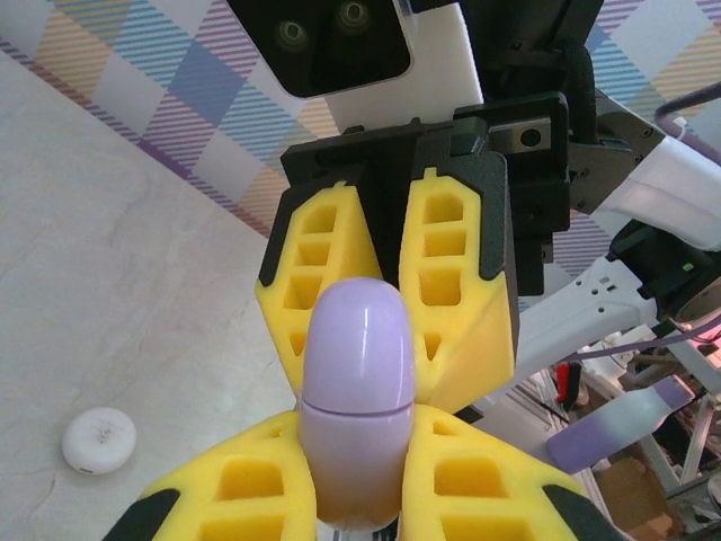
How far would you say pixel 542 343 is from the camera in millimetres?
419

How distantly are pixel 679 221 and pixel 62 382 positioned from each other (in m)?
0.489

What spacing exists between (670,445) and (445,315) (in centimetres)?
383.8

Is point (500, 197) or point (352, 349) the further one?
point (500, 197)

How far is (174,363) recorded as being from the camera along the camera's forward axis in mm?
431

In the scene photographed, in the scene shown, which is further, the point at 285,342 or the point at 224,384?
the point at 224,384

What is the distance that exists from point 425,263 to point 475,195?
0.023m

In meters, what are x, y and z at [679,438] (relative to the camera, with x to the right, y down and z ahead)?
(2.236, 1.146, 3.003)

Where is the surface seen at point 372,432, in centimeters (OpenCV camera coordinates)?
(0.3, 2.5, 7.0)

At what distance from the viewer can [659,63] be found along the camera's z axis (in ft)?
1.929

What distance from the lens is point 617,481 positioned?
9.273ft

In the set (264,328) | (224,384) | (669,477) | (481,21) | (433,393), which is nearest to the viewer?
(433,393)

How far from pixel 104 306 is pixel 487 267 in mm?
425

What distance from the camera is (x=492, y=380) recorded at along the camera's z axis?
0.104 meters

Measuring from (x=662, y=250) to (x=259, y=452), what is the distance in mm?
438

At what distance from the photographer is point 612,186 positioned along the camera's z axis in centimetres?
23.1

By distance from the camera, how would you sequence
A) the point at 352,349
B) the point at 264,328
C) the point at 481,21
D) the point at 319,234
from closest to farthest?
the point at 352,349, the point at 319,234, the point at 481,21, the point at 264,328

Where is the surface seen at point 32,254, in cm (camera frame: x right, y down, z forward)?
(-30.3, -1.7, 41.2)

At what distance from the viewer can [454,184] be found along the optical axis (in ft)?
0.382

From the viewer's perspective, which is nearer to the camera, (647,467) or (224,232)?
(224,232)

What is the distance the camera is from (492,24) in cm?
17.2

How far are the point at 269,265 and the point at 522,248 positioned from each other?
9.2 cm

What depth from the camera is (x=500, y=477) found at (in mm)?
65
